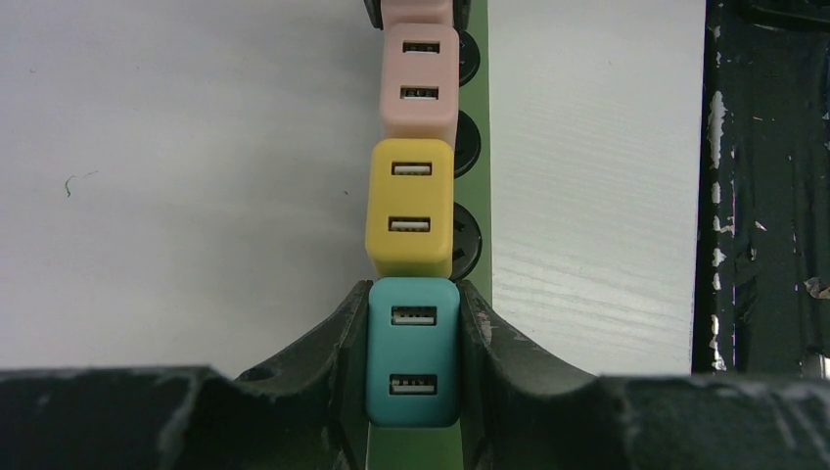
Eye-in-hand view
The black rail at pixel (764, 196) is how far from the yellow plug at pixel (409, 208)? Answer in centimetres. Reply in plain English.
roughly 19.6 cm
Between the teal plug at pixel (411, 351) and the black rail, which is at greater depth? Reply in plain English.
The black rail, by depth.
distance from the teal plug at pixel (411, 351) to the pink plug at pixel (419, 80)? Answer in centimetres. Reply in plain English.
8.4 cm or so.
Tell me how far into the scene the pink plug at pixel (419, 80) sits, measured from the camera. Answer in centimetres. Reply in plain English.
It's 13.6 cm away.
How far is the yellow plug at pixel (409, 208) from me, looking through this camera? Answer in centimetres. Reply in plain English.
12.4 cm or so.
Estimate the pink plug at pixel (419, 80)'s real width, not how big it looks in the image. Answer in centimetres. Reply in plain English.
2.5 cm
